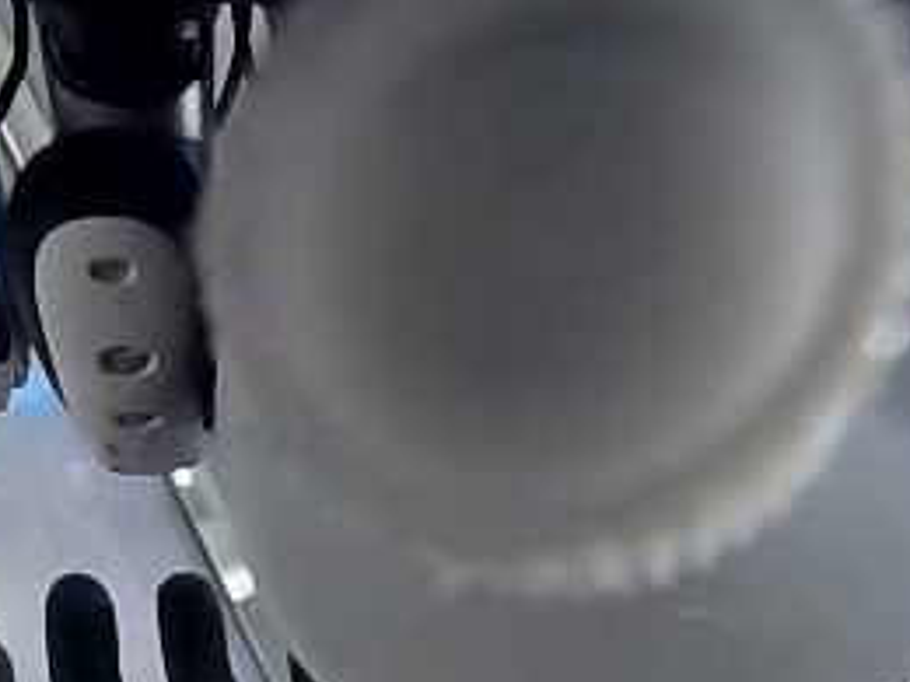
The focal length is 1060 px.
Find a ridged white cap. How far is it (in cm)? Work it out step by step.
Position in the image: (579, 201)
Endpoints: (289, 10), (866, 394)
Size in the image = √((866 - 289)² + (394 - 10)²) = 693 px
True size ≈ 3.8 cm
Depth = focal length × true size / size in the image = 1060 × 3.8 / 693 = 5.8 cm
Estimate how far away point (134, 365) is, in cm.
11.6
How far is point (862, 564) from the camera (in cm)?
6.8
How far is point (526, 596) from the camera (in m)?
0.07
